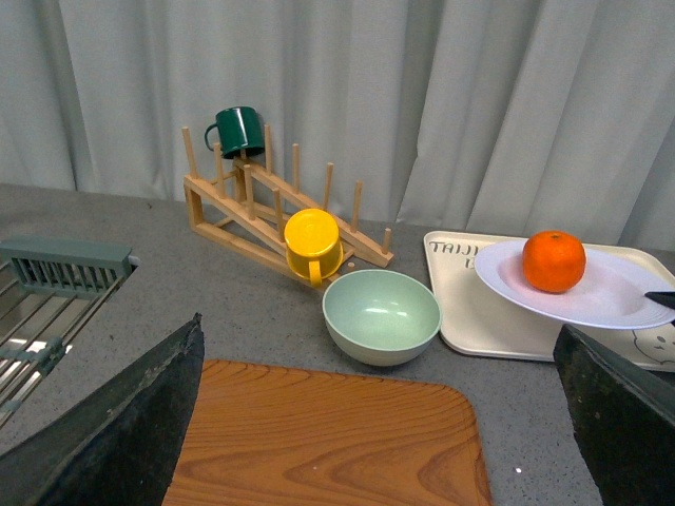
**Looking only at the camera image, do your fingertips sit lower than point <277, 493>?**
Nope

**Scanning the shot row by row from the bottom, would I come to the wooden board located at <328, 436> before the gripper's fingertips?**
Yep

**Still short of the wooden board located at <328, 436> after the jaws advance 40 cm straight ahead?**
Nope

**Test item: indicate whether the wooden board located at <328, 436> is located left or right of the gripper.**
left

